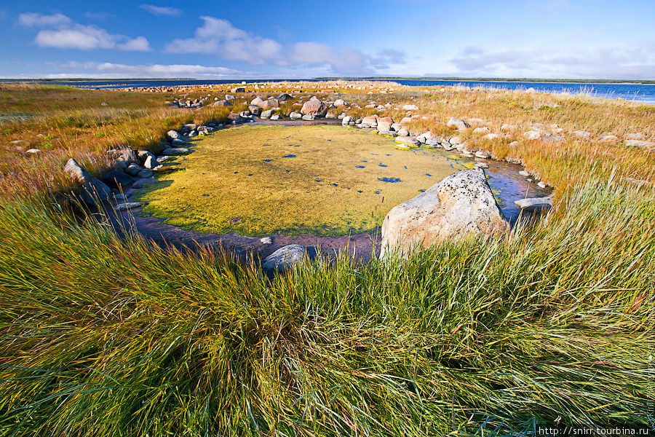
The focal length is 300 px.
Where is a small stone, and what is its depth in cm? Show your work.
Position in the image: (284, 258)
Edges: (263, 266), (304, 250)
Apparent size = √((304 - 263)² + (266 - 250)²) = 44 px
Real size ≈ 39.4 cm
Depth = focal length × real size / apparent size = 300 × 39.4 / 44 = 268.6 cm
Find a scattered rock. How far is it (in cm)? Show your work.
Position in the image: (444, 213)
Edges: (383, 235), (492, 196)
Apparent size = √((492 - 383)² + (235 - 196)²) = 116 px
Real size ≈ 98.6 cm
Depth = focal length × real size / apparent size = 300 × 98.6 / 116 = 255.0 cm
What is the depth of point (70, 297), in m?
1.823
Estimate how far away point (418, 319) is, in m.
1.713
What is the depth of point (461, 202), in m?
2.542
